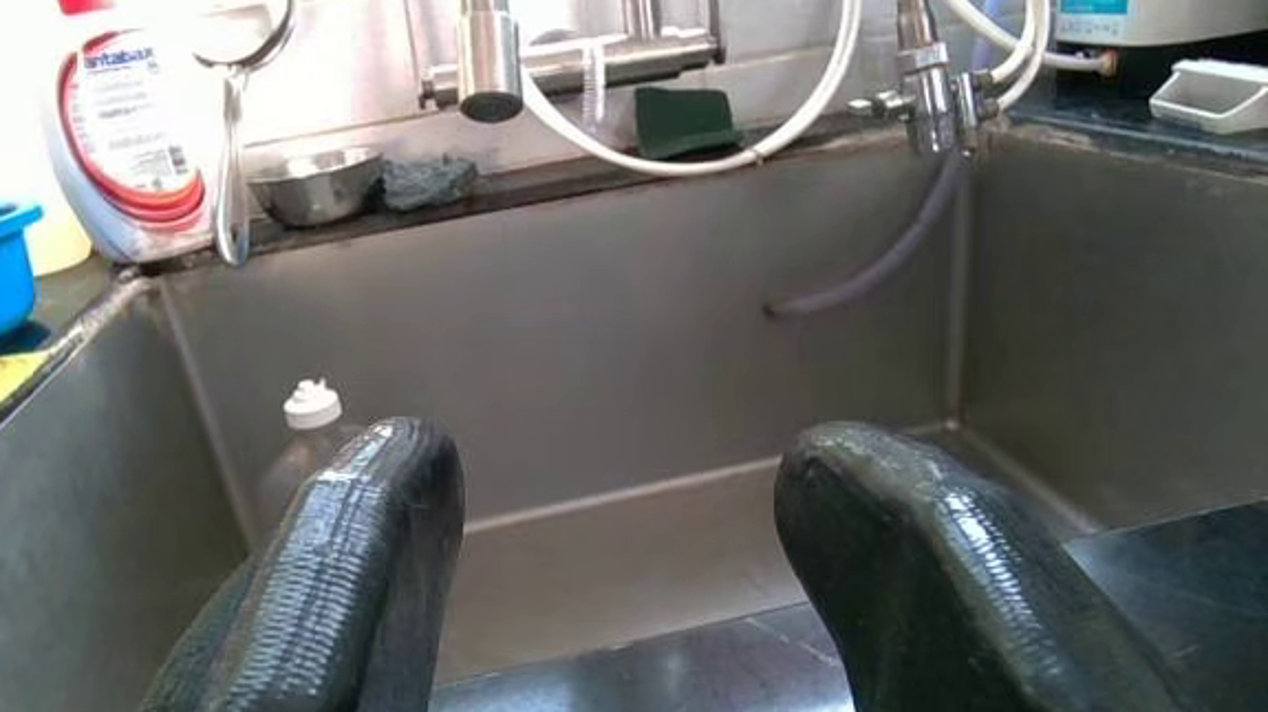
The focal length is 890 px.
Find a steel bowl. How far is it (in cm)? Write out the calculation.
Location: (314, 188)
Opposite edges: (256, 199), (380, 178)
Size in pixels = √((380 - 256)² + (199 - 178)²) = 126 px
Physical size ≈ 7.3 cm
Distance from the camera = focal length × physical size / size in pixels = 890 × 7.3 / 126 = 51.6 cm
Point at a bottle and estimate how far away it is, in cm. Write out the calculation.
Location: (113, 111)
Opposite edges: (44, 122), (185, 96)
Size in pixels = √((185 - 44)² + (122 - 96)²) = 143 px
Physical size ≈ 7.3 cm
Distance from the camera = focal length × physical size / size in pixels = 890 × 7.3 / 143 = 45.4 cm
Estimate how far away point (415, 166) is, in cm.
53.9
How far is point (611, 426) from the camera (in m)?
0.600
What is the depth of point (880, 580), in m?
0.078
